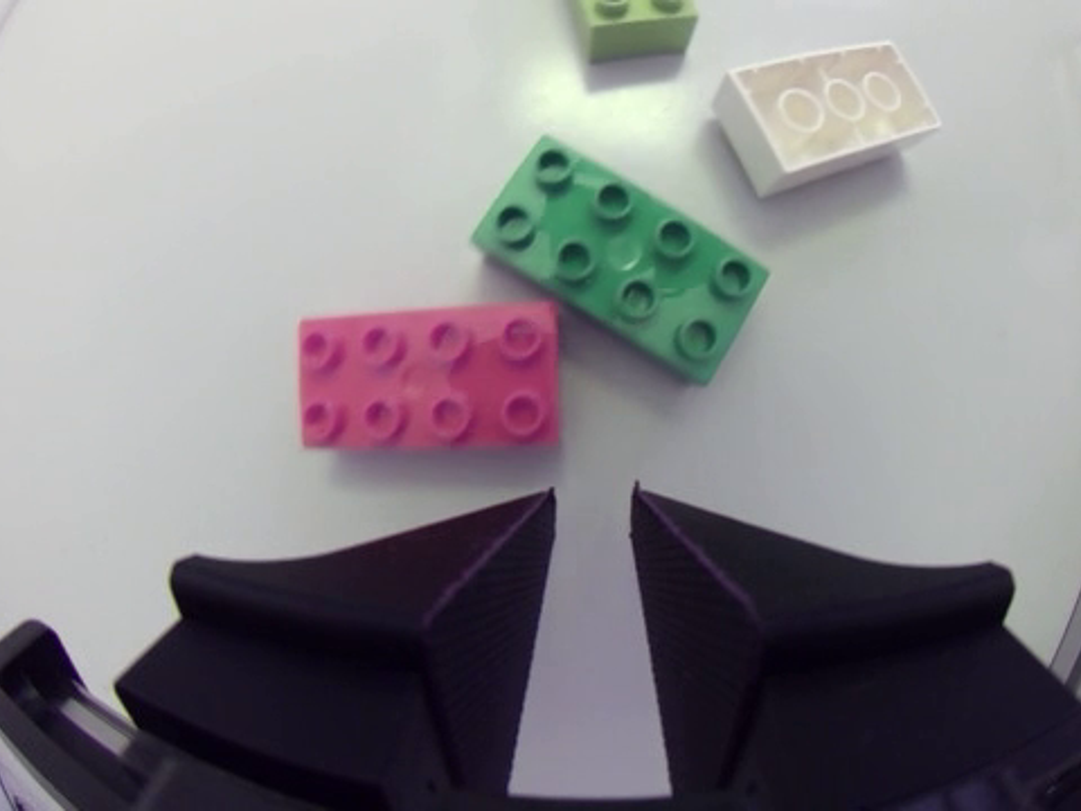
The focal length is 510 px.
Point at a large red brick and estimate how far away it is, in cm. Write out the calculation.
Position in the image: (429, 377)
Opposite edges: (425, 309), (431, 446)
Size in the image = √((431 − 425)² + (446 − 309)²) = 137 px
True size ≈ 3.0 cm
Distance = focal length × true size ÷ size in the image = 510 × 3.0 ÷ 137 = 11.2 cm
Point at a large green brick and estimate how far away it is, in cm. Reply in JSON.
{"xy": [622, 255], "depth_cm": 11.2}
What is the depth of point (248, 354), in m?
0.13
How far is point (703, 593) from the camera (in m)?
0.07
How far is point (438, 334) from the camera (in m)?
0.11
